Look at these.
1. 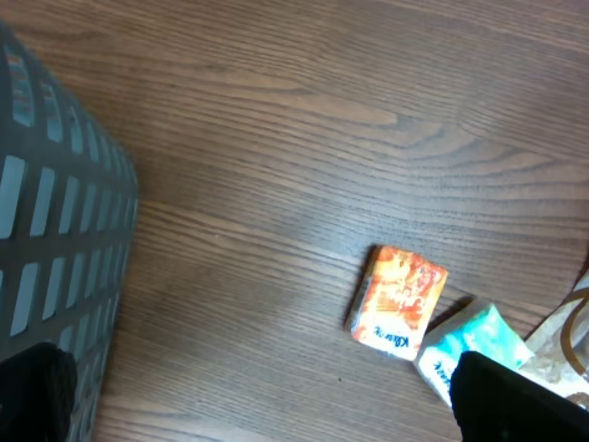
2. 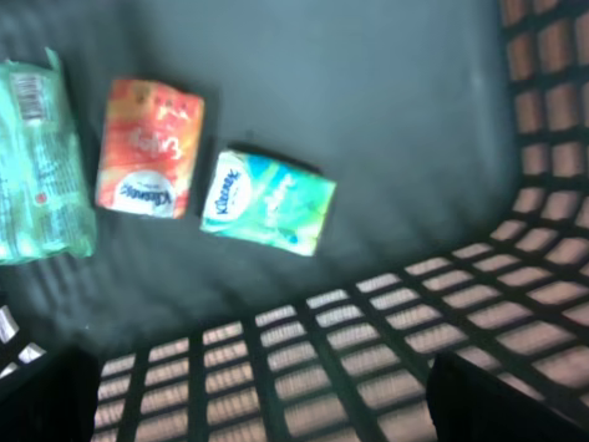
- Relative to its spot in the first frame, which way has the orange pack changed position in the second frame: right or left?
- left
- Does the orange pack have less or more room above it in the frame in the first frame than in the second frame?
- more
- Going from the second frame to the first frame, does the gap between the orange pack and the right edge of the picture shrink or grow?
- shrink
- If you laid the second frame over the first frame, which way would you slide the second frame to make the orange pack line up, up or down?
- down
